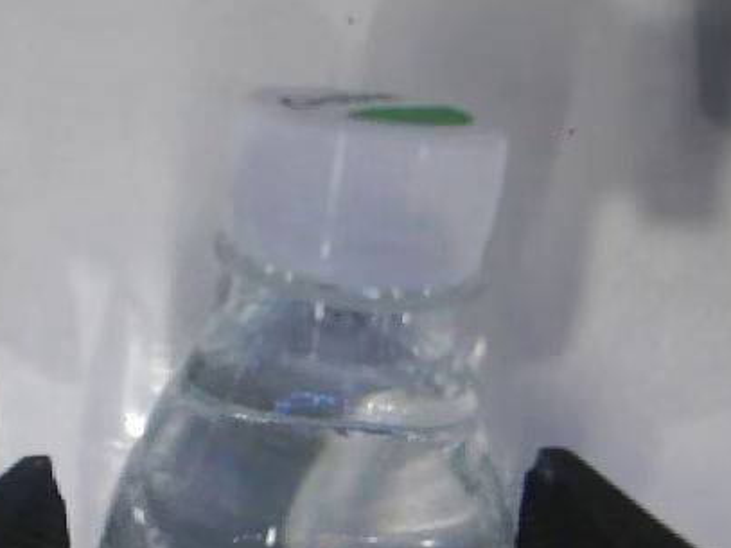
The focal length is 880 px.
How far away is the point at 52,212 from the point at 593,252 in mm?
85

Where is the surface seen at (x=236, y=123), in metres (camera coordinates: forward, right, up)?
(0.133, -0.020, 0.023)

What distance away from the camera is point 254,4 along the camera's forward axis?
128 mm

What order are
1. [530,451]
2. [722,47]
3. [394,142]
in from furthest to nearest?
[530,451] > [722,47] > [394,142]

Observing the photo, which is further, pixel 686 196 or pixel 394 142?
pixel 686 196

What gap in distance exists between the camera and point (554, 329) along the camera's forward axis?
14.2 centimetres

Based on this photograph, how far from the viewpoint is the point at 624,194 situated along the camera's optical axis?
135 mm

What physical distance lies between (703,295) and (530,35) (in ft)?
0.157

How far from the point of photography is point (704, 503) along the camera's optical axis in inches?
5.92

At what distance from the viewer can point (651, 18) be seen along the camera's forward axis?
12.8cm

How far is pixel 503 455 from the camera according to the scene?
0.490ft

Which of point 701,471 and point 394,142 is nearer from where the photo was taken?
point 394,142

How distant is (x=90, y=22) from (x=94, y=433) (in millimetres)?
69

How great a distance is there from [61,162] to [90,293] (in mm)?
22

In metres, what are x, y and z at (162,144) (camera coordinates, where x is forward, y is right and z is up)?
(0.135, -0.031, 0.020)

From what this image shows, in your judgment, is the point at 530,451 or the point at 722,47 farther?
the point at 530,451

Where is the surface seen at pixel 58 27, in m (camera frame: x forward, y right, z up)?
(0.130, -0.046, 0.037)

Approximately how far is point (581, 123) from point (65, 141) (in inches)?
3.07

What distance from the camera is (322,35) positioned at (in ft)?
0.425

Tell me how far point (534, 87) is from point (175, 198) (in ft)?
0.186

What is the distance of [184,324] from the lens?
144 millimetres

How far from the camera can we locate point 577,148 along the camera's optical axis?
13.3cm

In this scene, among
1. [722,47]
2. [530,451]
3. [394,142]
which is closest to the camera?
[394,142]
